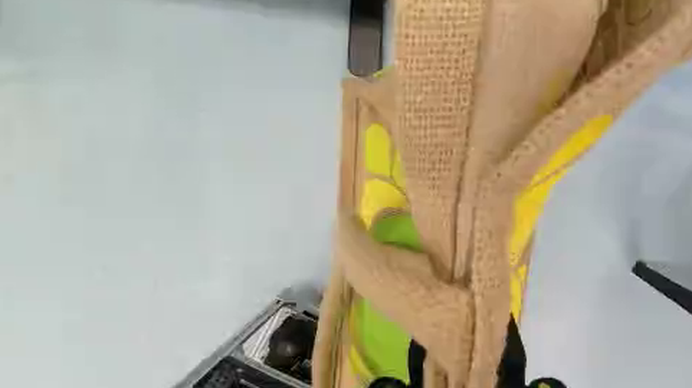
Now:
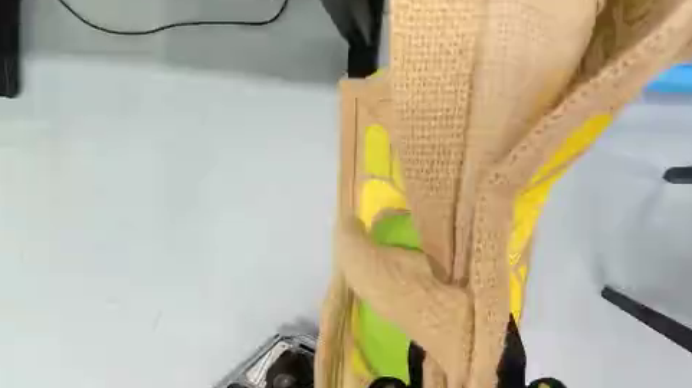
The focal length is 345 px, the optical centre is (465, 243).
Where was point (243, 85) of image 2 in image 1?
[234, 15]
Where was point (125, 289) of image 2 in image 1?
[123, 245]
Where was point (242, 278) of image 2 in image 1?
[243, 237]
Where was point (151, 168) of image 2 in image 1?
[139, 114]
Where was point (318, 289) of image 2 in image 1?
[324, 252]
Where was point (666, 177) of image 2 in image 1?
out of view
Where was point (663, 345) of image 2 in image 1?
out of view
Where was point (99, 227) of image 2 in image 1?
[91, 179]
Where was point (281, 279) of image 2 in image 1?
[284, 240]
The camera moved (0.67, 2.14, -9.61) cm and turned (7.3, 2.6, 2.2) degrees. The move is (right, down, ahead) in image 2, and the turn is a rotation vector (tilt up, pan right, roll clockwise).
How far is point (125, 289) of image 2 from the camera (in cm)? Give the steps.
Same point in image 1: (123, 245)
Lens distortion: too large to triangulate
Depth by eye ≈ 89.6 cm
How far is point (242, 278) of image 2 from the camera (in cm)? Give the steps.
Same point in image 1: (243, 237)
Lens distortion: small
With the camera's turn undone = (243, 237) rotated by (-7.3, -2.6, -2.2) degrees = (219, 291)
Disparity in x = 219 - 242 = -23 px
Pixels from centre = 219 - 465 = -246 px
Depth = (focal length · move right - pixels from centre · move ahead) / disparity = (345 · 0.67 - (-246) · (-9.61)) / (-23) = (231.15 - 2364.06) / (-23) = -2132.91 / (-23) = 92.7 cm
